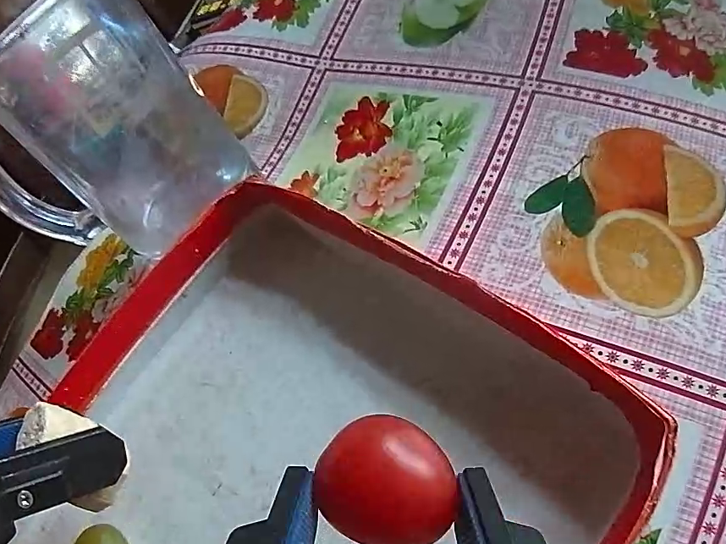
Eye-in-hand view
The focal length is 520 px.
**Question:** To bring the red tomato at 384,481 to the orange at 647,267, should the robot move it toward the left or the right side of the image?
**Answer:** right

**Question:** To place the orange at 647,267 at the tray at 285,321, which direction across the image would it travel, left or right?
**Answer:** left

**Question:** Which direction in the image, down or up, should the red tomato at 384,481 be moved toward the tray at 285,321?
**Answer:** up

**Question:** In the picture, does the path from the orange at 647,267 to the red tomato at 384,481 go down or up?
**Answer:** down

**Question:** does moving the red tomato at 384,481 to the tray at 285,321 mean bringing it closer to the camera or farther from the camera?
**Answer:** farther

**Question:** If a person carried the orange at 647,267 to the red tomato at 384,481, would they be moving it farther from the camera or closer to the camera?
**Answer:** closer

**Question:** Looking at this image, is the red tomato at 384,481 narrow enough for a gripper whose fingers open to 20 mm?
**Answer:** no

